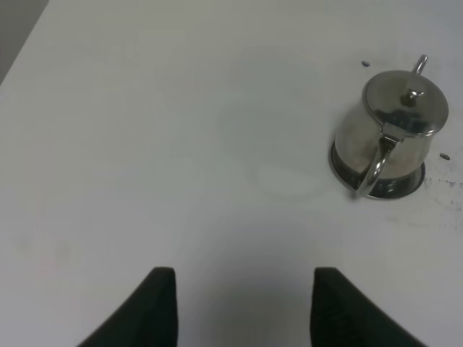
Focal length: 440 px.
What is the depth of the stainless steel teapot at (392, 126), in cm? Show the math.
Real size ~ 6.9 cm
Edges: (353, 111), (429, 140)
Size in the image = sqrt((429 - 353)**2 + (140 - 111)**2) = 81 px
Depth = focal length * real size / size in the image = 440 * 6.9 / 81 = 37.5 cm
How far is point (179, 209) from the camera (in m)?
0.41
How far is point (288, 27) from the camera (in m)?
0.57
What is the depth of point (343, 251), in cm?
39.2
